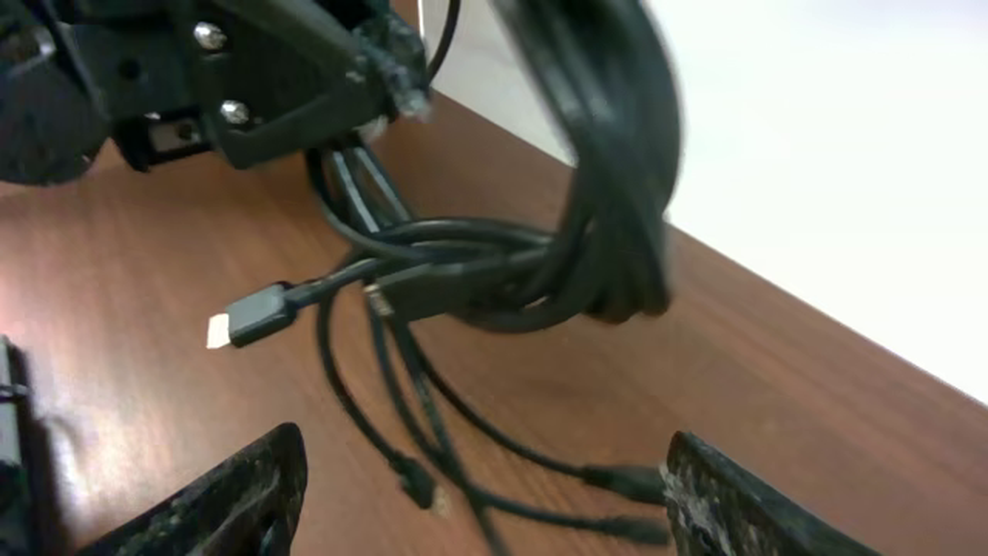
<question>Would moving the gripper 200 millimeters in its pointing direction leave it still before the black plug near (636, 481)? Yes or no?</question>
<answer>Yes</answer>
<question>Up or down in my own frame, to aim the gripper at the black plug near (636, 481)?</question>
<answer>down</answer>
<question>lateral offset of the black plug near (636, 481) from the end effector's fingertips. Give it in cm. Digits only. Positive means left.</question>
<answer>-12.6</answer>
